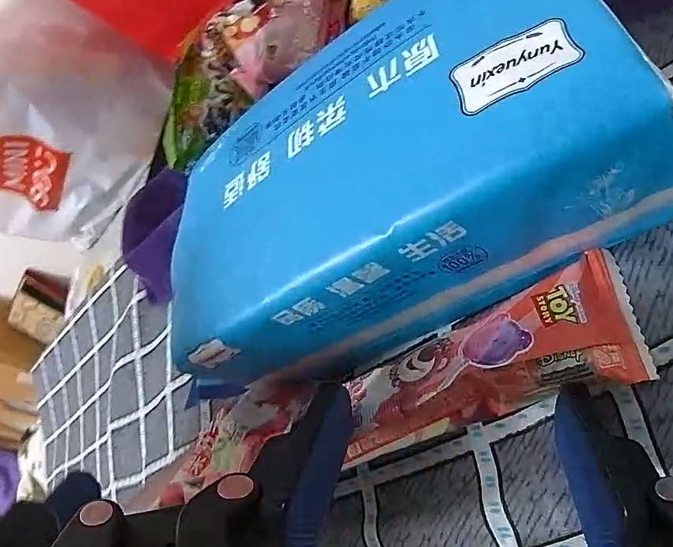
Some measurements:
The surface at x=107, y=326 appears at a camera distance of 35.5 centimeters.
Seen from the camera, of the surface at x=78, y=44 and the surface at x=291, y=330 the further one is the surface at x=78, y=44.
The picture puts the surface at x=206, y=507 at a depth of 7.5 centimeters.
